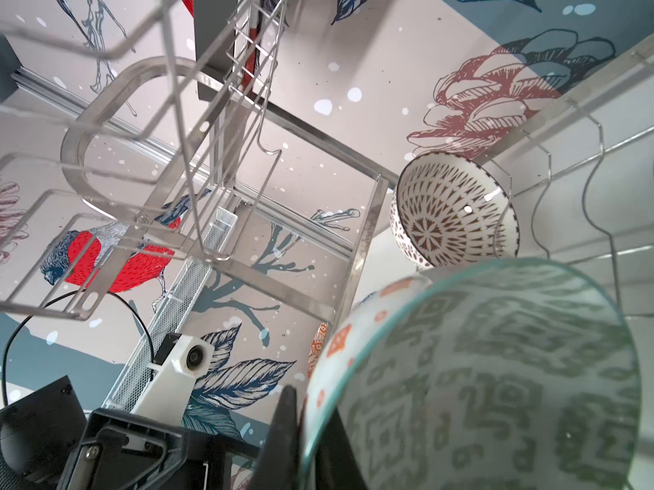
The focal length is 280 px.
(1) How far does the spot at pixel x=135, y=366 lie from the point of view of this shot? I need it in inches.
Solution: 21.0 inches.
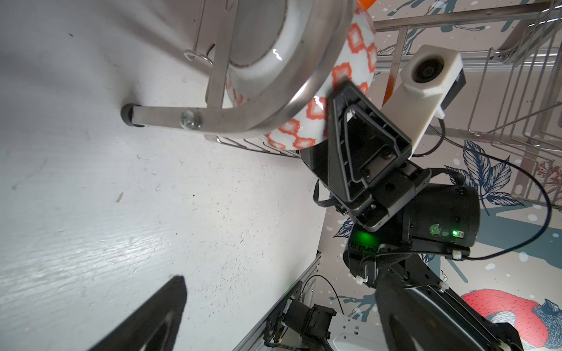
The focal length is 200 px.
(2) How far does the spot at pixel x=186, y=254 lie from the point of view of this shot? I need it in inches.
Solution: 8.7 inches.
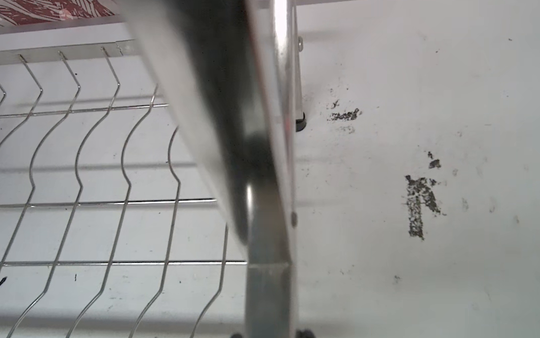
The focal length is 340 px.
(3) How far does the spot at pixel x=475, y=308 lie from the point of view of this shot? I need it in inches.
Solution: 8.8 inches.
